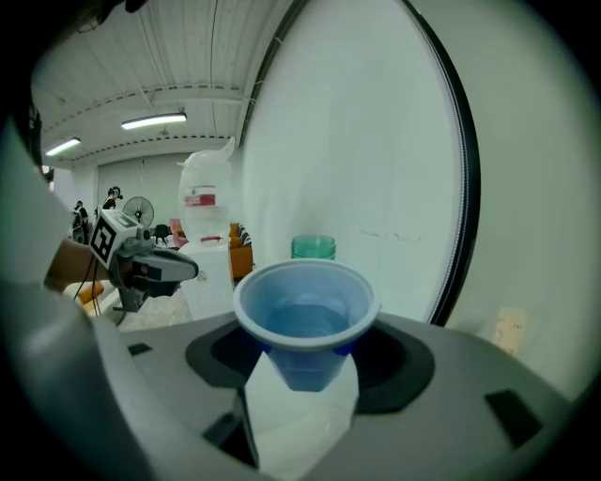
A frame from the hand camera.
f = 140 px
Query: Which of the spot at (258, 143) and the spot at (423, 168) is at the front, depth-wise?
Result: the spot at (423, 168)
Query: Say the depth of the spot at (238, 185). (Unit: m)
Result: 3.566 metres
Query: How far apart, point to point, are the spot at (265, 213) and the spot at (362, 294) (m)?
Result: 0.994 metres
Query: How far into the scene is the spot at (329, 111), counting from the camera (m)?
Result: 0.302 metres
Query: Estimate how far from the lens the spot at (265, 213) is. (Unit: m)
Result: 1.004 metres
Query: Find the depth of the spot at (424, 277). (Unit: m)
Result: 0.163 metres
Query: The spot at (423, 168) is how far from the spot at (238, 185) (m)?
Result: 4.165 metres
